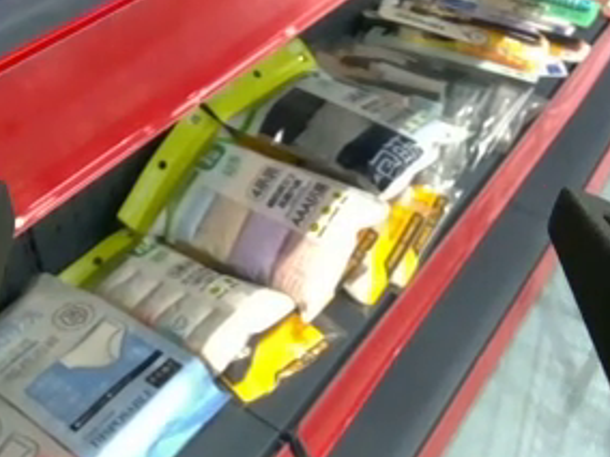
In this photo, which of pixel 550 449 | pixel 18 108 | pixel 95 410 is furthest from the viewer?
pixel 550 449

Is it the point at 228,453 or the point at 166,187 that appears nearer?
the point at 228,453

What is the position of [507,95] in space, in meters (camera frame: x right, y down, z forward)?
(0.243, -0.159, 0.890)

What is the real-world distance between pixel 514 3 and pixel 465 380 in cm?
56.9

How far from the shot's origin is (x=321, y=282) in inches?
24.98

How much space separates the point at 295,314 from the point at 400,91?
340 mm

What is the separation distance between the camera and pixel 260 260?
2.130ft

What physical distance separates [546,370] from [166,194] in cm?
80.7

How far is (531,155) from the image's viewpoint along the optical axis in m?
0.896

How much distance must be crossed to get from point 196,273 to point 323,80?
0.857 ft

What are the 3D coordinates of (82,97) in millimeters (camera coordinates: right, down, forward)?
(-62, -36, 195)

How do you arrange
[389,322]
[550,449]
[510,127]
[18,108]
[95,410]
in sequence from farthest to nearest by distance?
1. [550,449]
2. [510,127]
3. [389,322]
4. [95,410]
5. [18,108]

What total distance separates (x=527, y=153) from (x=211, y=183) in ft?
1.329

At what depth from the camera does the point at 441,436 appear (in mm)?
1029

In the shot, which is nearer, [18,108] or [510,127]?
[18,108]

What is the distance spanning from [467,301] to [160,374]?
72.3 cm

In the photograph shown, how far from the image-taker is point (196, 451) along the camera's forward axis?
0.552 m

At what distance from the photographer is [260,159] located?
0.696 meters

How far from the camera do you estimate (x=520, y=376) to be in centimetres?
122.6

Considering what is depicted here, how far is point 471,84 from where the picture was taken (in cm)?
85.7

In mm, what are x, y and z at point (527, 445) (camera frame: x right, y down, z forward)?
(344, 341, 1143)

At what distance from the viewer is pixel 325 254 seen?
63.8 cm

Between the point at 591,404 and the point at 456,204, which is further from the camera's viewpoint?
the point at 591,404
